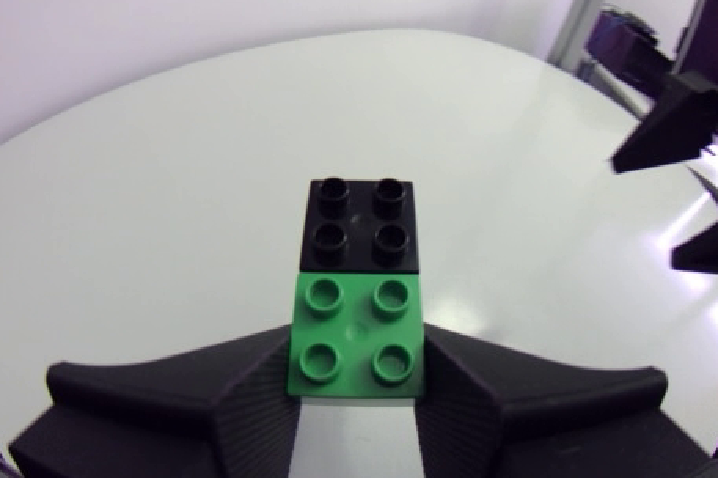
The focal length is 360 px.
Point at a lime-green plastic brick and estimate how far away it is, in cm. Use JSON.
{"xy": [359, 315], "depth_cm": 8.8}
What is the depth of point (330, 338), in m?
0.085
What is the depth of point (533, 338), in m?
0.214
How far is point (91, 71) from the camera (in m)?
0.296
